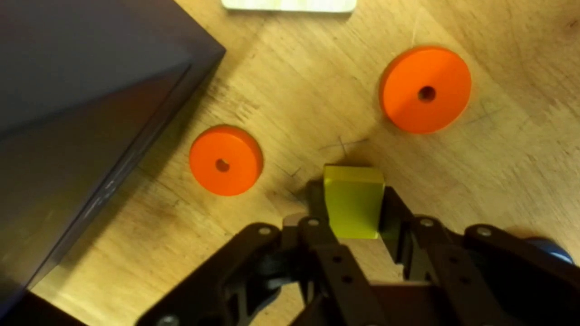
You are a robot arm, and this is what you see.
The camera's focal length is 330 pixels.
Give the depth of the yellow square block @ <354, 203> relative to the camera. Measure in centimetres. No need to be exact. Approximately 16 cm.
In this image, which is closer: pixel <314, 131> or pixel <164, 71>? Pixel <164, 71>.
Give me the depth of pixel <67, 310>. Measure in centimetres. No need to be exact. Approximately 25 cm.
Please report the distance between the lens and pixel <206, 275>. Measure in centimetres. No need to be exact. Approximately 10 cm.
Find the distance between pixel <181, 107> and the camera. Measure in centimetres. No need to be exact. Approximately 16 cm.
